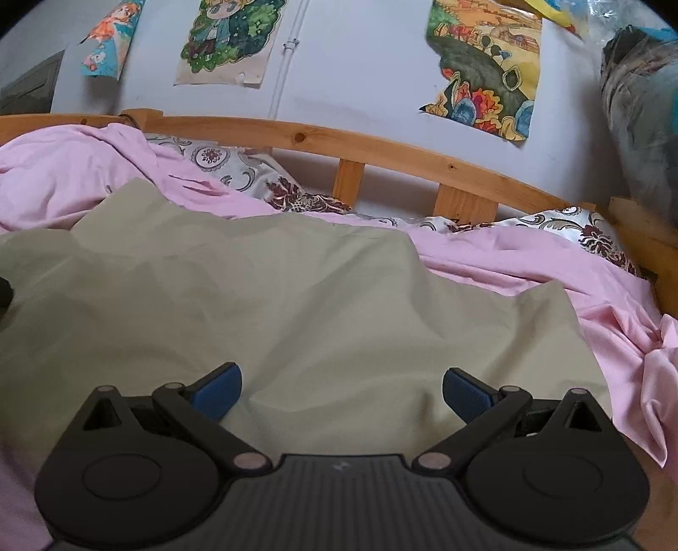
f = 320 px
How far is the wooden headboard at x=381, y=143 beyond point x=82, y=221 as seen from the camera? 25.4 cm
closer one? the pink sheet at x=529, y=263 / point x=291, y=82 the pink sheet at x=529, y=263
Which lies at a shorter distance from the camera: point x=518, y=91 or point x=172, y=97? point x=518, y=91
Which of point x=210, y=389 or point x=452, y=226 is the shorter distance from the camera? point x=210, y=389
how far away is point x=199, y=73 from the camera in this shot 56.2 cm
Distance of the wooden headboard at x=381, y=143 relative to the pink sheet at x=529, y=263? 34.4 cm
